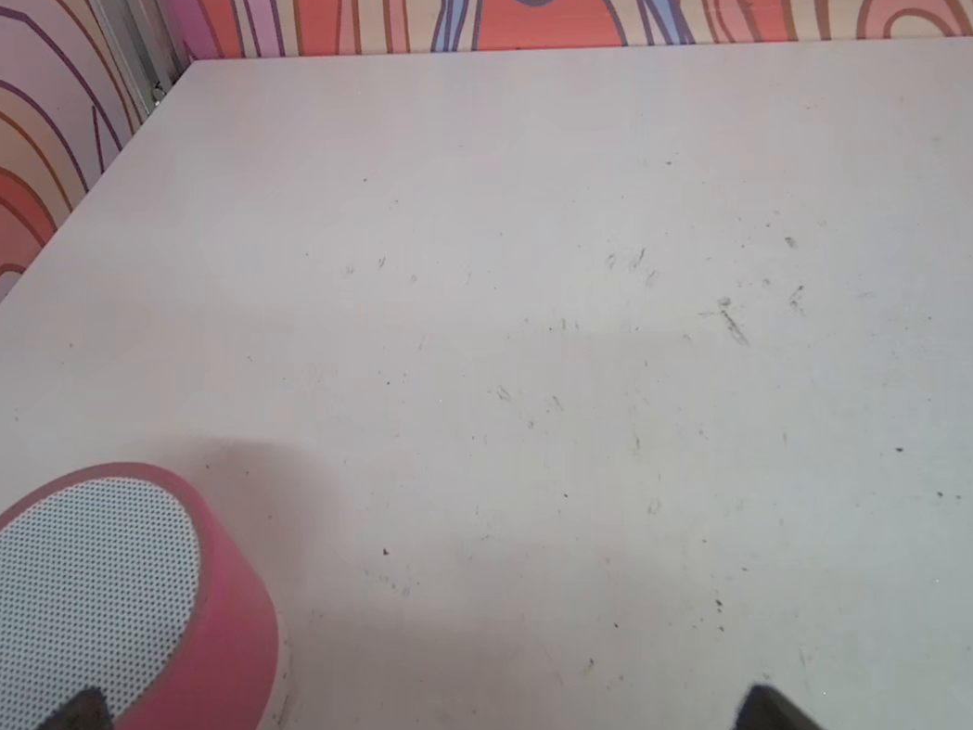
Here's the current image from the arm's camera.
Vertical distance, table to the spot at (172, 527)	2.3 inches
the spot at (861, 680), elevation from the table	0.0 inches
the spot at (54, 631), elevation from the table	2.3 inches
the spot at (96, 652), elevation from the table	2.3 inches
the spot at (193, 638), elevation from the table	2.3 inches
